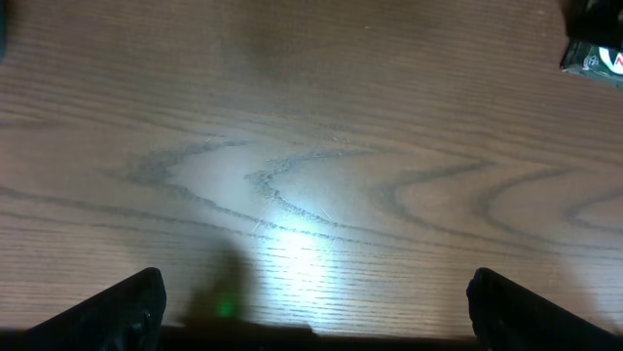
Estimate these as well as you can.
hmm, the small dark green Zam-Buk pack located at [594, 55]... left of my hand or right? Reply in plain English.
Relative to the end effector, the small dark green Zam-Buk pack located at [594, 55] falls on the right.
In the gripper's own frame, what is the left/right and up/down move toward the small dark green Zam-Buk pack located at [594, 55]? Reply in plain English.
The sideways and vertical offset from the gripper's axis to the small dark green Zam-Buk pack located at [594, 55] is 22.7 centimetres to the right and 4.9 centimetres up.
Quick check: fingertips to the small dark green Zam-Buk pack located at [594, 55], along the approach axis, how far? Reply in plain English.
In the gripper's forward direction, the gap from the tips to the small dark green Zam-Buk pack located at [594, 55] measures 20.0 centimetres.
